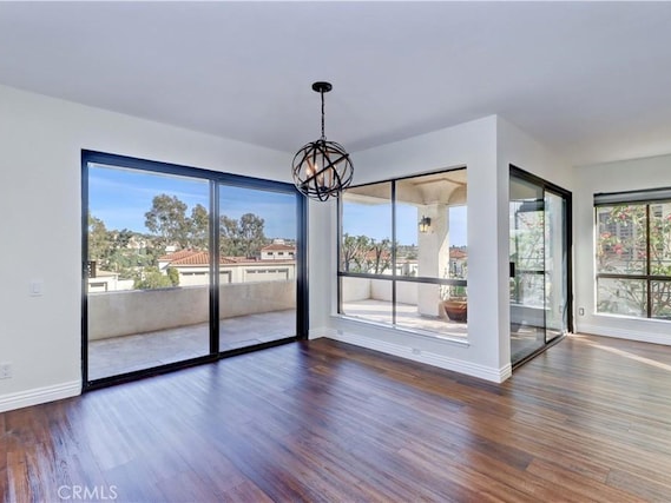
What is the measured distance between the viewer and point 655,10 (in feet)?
6.37

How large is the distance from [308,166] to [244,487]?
218 cm

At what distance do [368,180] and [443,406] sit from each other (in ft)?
9.62

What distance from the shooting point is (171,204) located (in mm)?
4059

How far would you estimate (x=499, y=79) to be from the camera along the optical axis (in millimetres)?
2770

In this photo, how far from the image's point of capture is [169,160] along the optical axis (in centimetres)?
394

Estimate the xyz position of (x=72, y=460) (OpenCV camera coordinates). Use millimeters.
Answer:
(-1656, 1317, 2311)

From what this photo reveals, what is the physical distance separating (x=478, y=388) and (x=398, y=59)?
2.94 m

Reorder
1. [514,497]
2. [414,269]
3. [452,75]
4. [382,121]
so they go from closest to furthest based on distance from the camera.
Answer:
[514,497] → [452,75] → [382,121] → [414,269]

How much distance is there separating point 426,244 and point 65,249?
3.66 metres

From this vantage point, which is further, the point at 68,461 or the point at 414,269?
the point at 414,269

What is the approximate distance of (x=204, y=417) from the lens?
285cm

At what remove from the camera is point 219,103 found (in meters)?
3.30

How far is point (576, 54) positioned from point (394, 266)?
113 inches

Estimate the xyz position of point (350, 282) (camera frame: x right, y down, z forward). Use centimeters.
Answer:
(23, 44, 516)

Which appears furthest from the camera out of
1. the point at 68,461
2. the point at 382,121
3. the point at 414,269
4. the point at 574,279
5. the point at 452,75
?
the point at 574,279

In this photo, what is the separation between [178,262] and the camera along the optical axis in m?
4.11

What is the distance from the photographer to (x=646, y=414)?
2797mm

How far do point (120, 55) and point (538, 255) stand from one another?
4820 mm

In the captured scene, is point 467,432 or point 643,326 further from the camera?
point 643,326

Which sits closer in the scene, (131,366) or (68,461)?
(68,461)

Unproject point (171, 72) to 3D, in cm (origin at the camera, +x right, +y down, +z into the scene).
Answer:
(-123, -135, 274)

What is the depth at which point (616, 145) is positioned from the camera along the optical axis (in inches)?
173
